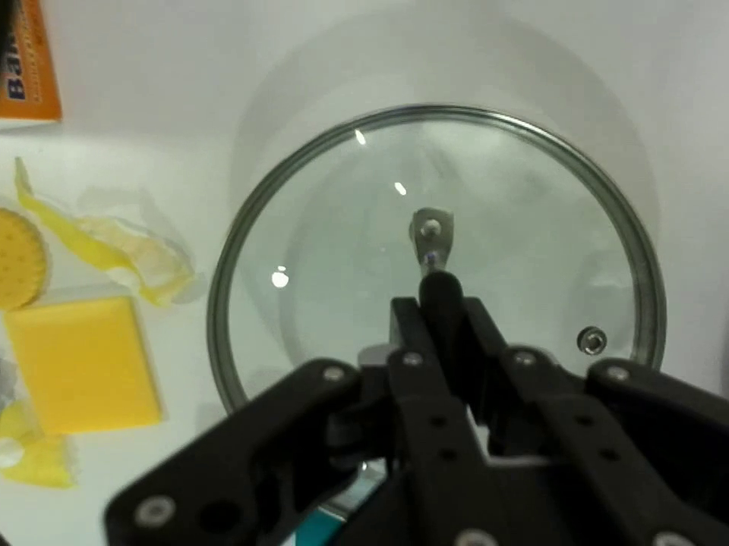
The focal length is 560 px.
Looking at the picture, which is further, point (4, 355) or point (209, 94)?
point (4, 355)

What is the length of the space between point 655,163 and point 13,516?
352mm

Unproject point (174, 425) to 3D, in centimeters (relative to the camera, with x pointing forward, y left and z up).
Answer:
(26.5, 9.2, -7.4)

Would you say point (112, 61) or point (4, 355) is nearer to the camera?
point (112, 61)

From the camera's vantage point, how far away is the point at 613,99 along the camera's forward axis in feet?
0.694

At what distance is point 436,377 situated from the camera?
0.397ft

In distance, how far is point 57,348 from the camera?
260mm

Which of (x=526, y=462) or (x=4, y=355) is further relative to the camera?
(x=4, y=355)

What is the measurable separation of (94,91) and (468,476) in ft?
0.723

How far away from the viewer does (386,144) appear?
22.1cm

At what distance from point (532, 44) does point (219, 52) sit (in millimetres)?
120

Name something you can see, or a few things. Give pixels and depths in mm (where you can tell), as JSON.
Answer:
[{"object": "round glass lid", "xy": [337, 250]}, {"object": "yellow strip", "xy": [101, 250], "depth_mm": 246}, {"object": "yellow square", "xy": [83, 363], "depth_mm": 260}]

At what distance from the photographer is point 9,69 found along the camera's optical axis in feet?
0.651

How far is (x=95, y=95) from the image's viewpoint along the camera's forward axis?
22.8cm

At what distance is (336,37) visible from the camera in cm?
21.4

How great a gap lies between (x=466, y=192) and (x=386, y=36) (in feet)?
0.220

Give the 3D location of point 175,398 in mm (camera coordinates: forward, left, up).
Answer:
(262, 90, -60)

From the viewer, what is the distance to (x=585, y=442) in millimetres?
94
